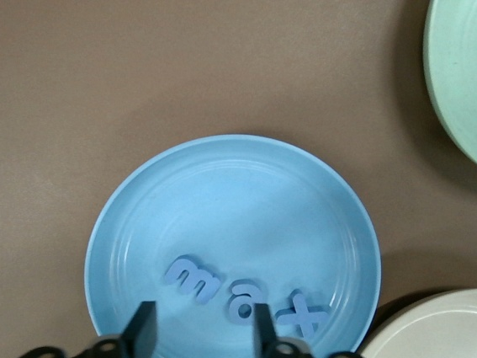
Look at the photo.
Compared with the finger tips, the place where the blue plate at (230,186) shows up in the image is higher.
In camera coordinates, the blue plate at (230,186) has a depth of 22 cm.
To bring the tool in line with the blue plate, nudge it right.
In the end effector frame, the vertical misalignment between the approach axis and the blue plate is 7 cm up.
